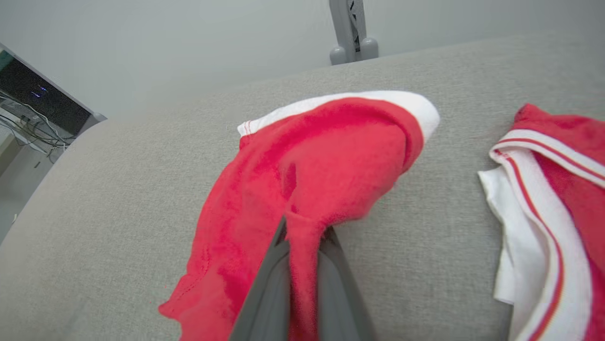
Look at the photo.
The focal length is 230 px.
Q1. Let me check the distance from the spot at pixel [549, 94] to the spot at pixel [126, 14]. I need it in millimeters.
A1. 803 millimeters.

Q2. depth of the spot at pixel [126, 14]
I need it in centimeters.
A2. 55.1 centimeters.

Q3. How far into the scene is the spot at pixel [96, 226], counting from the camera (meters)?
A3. 0.287 meters.

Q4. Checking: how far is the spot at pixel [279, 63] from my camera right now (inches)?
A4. 24.3 inches.

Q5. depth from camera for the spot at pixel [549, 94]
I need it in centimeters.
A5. 19.4 centimeters.

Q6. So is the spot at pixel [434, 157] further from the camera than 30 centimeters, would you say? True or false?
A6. False.

